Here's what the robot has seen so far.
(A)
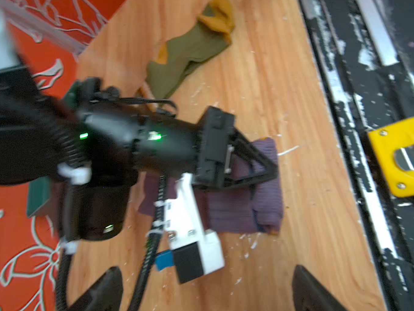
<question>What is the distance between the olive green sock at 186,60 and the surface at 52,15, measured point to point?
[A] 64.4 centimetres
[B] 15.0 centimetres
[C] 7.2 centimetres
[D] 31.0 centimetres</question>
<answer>[A]</answer>
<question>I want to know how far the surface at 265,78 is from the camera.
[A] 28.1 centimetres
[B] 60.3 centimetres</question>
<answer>[A]</answer>
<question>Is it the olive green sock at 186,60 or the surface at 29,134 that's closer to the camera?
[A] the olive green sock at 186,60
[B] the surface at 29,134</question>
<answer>[B]</answer>
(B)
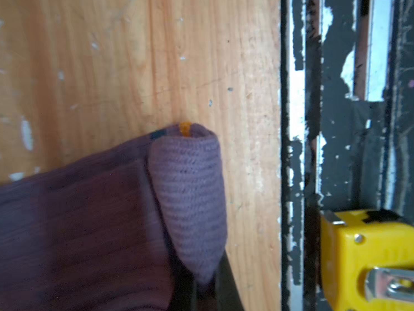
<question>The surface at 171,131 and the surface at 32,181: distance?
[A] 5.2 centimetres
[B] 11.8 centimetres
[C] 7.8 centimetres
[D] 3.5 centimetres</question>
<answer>[C]</answer>
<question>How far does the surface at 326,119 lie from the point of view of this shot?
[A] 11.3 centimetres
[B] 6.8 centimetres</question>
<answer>[A]</answer>
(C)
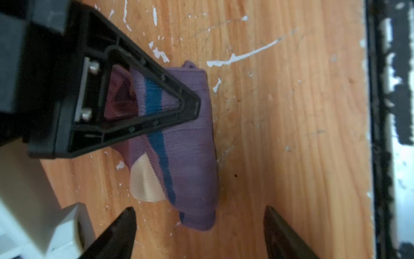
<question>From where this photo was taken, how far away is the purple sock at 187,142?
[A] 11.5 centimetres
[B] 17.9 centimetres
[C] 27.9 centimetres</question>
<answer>[A]</answer>
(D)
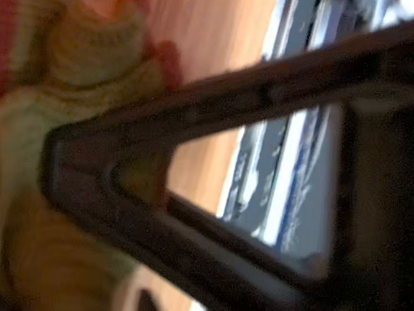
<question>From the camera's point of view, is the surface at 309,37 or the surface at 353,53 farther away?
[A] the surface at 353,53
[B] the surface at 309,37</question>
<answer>[B]</answer>
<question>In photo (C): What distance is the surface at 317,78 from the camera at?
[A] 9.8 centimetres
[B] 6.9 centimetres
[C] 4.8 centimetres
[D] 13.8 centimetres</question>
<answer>[A]</answer>
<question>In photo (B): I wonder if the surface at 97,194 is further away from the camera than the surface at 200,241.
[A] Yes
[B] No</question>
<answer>[A]</answer>
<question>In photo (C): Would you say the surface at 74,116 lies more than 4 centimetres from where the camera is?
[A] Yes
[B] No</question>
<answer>[A]</answer>
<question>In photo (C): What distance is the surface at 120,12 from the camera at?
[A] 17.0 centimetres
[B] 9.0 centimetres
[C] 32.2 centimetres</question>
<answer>[A]</answer>
